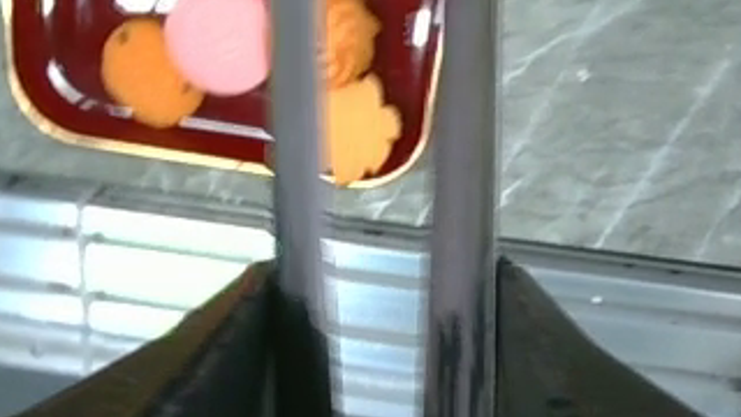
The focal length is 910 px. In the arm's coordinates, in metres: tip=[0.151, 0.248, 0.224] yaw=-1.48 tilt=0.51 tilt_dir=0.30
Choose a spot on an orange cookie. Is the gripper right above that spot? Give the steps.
Orange cookie: pixel (140, 77)
Where the gripper would land: (475, 17)
Gap right in the picture ≈ -0.131 m
Gap up in the picture ≈ -0.023 m
Picture right, in the arm's axes = (cos(yaw), sin(yaw)) = (cos(-1.48), sin(-1.48)) = (0.091, -0.996)
Picture up, in the arm's axes = (-sin(yaw), cos(yaw)) = (0.996, 0.091)
Move = gap right * picture right + gap up * picture up = -0.131 * (0.091, -0.996) + (-0.023) * (0.996, 0.091) = (-0.035, 0.128) m
New position = tip + move = (0.151, 0.248) + (-0.035, 0.128) = (0.116, 0.376) m
Length of the move = sqrt((-0.035)^2 + 0.128^2) = 0.133 m
Lined up (within 0.02 m)? 0.133 >= 0.02, so no
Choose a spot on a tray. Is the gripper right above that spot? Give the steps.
Tray: pixel (63, 12)
Where the gripper would land: (475, 17)
Gap right in the picture ≈ -0.162 m
Gap up in the picture ≈ 0.001 m
Picture right, in the arm's axes = (cos(yaw), sin(yaw)) = (cos(-1.48), sin(-1.48)) = (0.091, -0.996)
Picture up, in the arm's axes = (-sin(yaw), cos(yaw)) = (0.996, 0.091)
Move = gap right * picture right + gap up * picture up = -0.162 * (0.091, -0.996) + 0.001 * (0.996, 0.091) = (-0.014, 0.161) m
New position = tip + move = (0.151, 0.248) + (-0.014, 0.161) = (0.137, 0.409) m
Length of the move = sqrt((-0.014)^2 + 0.161^2) = 0.162 m
Lined up (within 0.02 m)? 0.162 >= 0.02, so no
